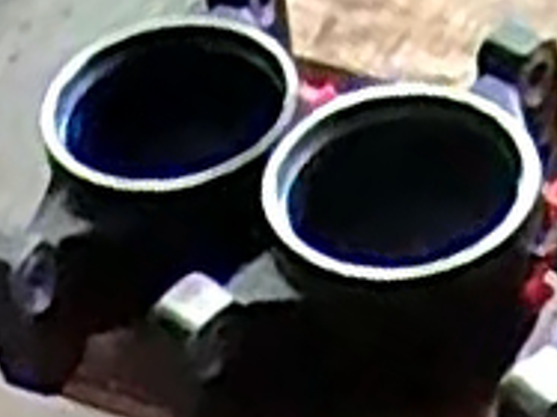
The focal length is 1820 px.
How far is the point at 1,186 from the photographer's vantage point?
1.136 meters

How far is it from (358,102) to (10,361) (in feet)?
0.617

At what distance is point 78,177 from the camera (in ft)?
2.618

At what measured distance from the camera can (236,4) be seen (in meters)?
0.859

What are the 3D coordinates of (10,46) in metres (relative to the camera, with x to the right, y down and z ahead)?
(-0.179, -0.109, 1.226)

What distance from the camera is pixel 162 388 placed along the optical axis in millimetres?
810

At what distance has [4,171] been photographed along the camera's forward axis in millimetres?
1140

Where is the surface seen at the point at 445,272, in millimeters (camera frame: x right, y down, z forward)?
(66, 25, 722)

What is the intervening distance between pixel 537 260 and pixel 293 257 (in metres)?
0.102

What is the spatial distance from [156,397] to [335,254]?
0.432 ft

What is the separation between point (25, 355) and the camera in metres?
0.796

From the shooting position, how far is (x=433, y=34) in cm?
96.9

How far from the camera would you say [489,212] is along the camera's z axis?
72.7cm

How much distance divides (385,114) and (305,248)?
86 mm

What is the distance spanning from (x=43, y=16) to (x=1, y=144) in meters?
0.218

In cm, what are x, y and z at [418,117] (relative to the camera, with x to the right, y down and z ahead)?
(6.1, -3.9, 78.5)

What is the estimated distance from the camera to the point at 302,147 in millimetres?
774

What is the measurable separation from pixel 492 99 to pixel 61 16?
0.619 meters
